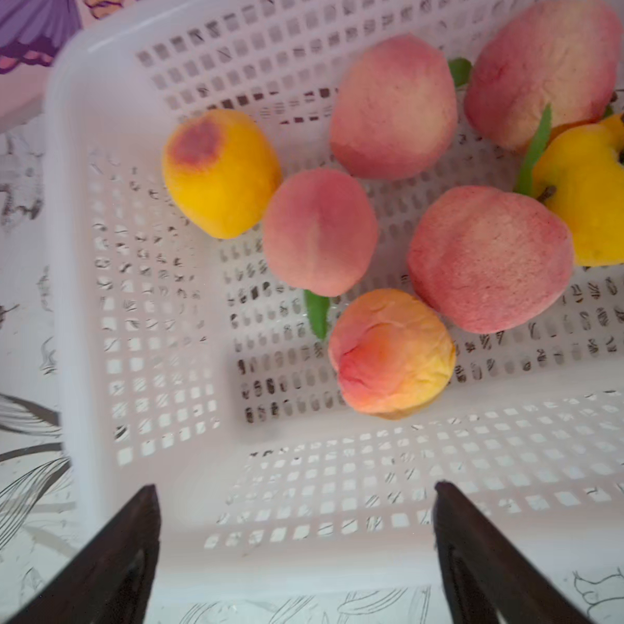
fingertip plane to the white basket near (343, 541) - 0.02 metres.
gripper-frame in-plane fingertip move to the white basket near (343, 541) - Right by 0.02 metres / down by 0.05 metres.
